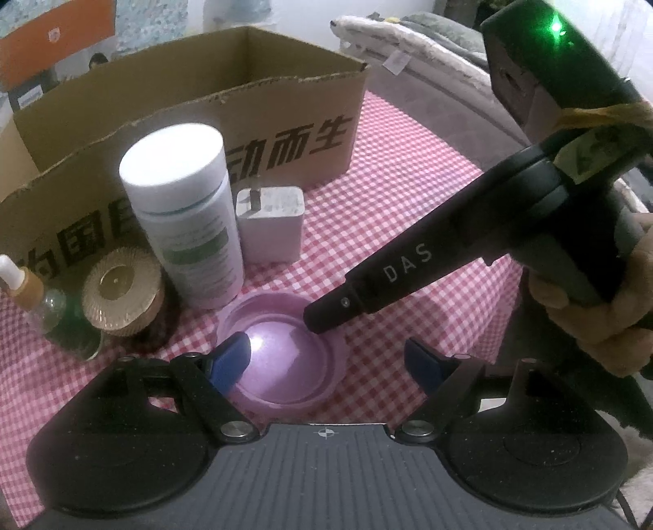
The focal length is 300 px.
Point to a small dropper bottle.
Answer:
(37, 302)

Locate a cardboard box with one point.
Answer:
(204, 118)

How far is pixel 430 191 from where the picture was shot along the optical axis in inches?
11.26

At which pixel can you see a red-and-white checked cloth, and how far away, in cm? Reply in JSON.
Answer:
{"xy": [407, 212], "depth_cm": 26.3}

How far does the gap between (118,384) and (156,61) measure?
13.60 inches

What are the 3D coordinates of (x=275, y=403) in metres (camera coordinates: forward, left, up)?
(0.150, 0.027, -0.070)

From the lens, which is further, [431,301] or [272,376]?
[431,301]

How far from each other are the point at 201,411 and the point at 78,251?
6.25 inches

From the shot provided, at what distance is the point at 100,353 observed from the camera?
161mm

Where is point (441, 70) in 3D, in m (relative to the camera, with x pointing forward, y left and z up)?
(0.504, -0.236, 0.411)

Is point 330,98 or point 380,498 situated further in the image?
point 330,98

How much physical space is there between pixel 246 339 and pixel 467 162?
1.068ft

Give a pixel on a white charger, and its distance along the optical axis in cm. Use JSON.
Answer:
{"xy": [269, 224], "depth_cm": 18.6}

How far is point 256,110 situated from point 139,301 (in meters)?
0.13

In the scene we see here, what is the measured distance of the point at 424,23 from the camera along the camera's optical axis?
25.08 inches

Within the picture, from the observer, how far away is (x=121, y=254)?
15.7 cm

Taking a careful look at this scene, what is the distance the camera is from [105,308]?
13.8cm

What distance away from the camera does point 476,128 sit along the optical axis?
0.52 m

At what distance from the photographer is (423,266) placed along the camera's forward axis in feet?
0.32

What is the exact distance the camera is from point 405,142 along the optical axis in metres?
0.34

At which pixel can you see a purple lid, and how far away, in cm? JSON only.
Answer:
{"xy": [282, 355], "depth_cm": 16.9}

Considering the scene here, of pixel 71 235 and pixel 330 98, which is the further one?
pixel 330 98

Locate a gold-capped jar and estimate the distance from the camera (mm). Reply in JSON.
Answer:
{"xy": [123, 294], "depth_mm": 144}
